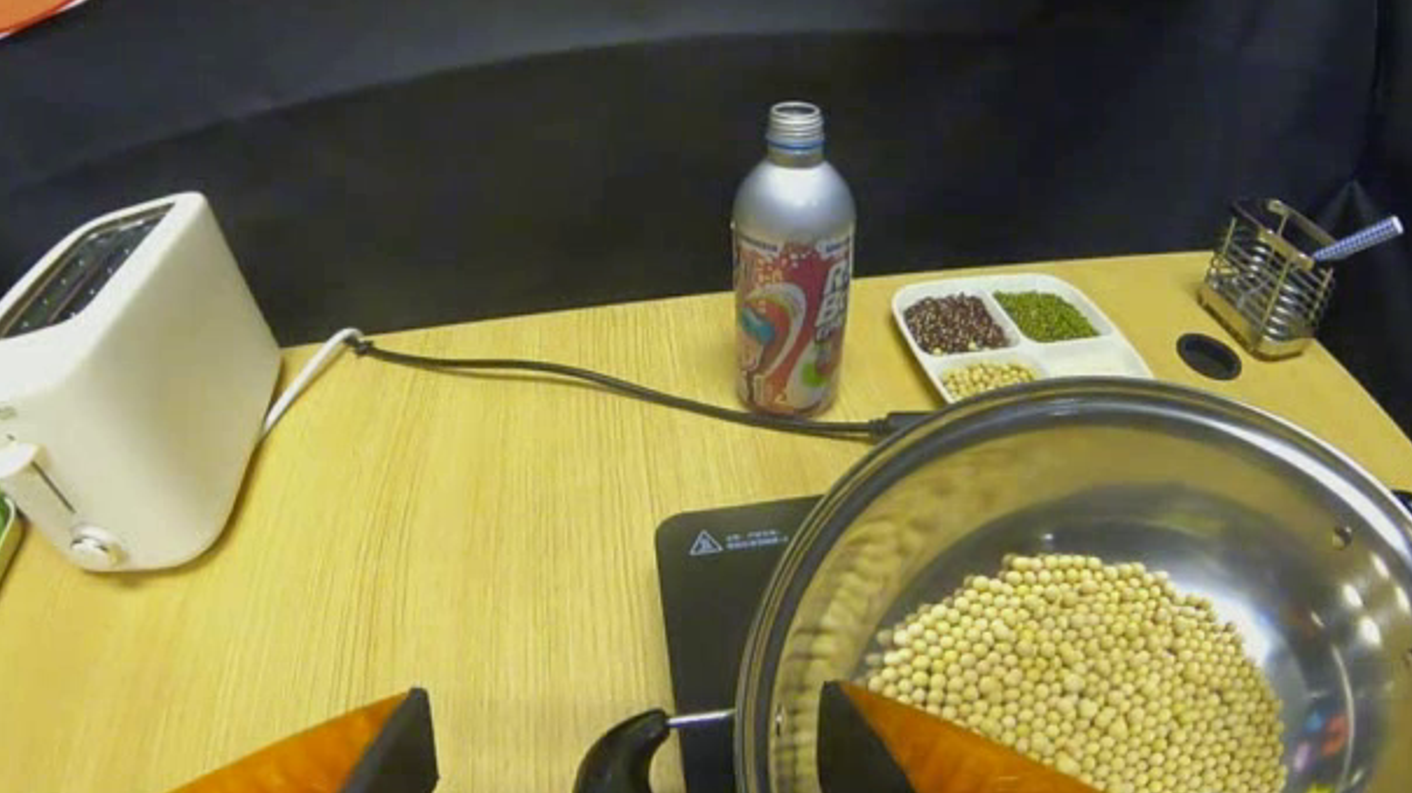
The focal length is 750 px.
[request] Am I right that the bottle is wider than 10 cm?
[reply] no
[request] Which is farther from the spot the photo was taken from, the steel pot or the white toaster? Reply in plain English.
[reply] The white toaster, by depth.
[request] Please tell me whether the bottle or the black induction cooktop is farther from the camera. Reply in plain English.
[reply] Probably the bottle.
